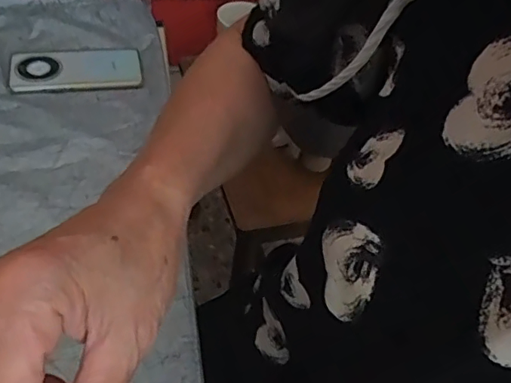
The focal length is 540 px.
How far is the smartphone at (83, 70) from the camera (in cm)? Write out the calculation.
Edges: (9, 73), (140, 67)
True size across the view ~ 16.6 cm
Size in the image = sqrt((140 - 9)**2 + (73 - 67)**2) = 131 px
Distance from the camera = focal length * true size / size in the image = 540 * 16.6 / 131 = 68.4 cm
